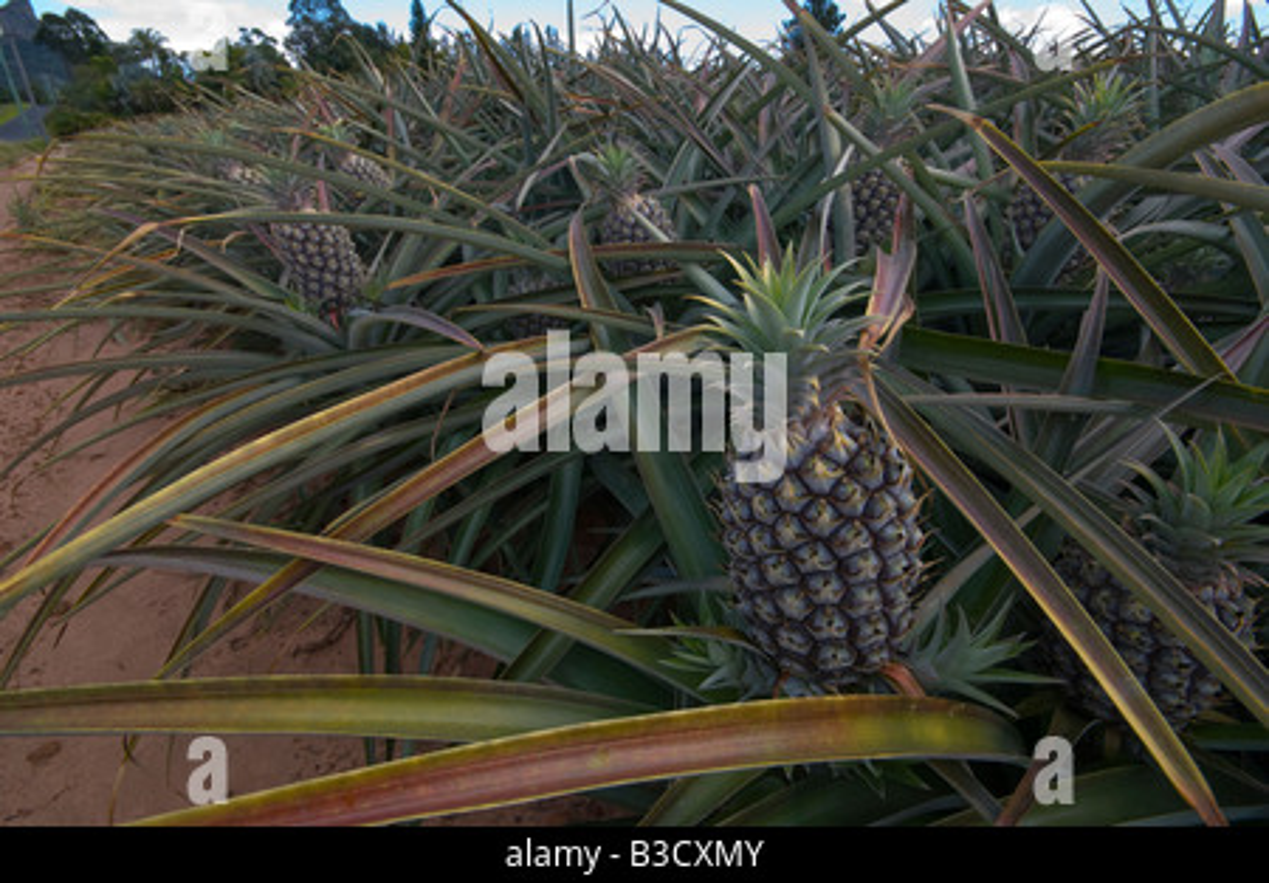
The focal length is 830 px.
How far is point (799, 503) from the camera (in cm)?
53.1
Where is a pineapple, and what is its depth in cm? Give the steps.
Location: (819, 497)
Edge pixels: (791, 255), (836, 689)
Apparent span = sqrt((836 - 791)^2 + (689 - 255)^2) = 436 px
Physical span: about 29.0 cm
Depth = focal length * physical span / apparent span = 830 * 29.0 / 436 = 55.2 cm
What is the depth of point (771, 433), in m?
0.530
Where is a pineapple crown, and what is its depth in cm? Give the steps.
Location: (791, 314)
Edge pixels: (703, 300), (861, 328)
Apparent span = sqrt((861 - 703)^2 + (328 - 300)^2) = 160 px
Physical span: about 10.5 cm
Depth = focal length * physical span / apparent span = 830 * 10.5 / 160 = 54.5 cm
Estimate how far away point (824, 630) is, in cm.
56.2
